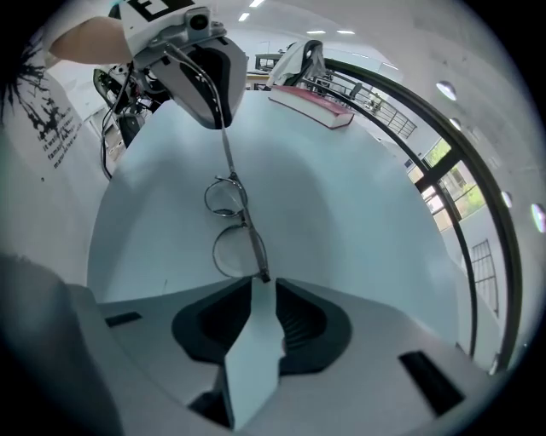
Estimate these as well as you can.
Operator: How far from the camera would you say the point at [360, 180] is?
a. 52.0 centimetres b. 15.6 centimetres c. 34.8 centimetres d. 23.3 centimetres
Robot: d. 23.3 centimetres
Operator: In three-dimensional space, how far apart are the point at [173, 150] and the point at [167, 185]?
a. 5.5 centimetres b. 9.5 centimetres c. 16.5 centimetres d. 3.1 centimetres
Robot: b. 9.5 centimetres
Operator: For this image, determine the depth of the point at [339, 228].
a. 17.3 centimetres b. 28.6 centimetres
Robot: a. 17.3 centimetres
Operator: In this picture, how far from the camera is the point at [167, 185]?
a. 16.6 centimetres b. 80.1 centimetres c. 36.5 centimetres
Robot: a. 16.6 centimetres
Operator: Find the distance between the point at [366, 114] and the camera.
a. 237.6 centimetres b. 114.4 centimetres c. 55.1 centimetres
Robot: c. 55.1 centimetres
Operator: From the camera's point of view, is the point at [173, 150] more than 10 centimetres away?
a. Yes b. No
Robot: a. Yes
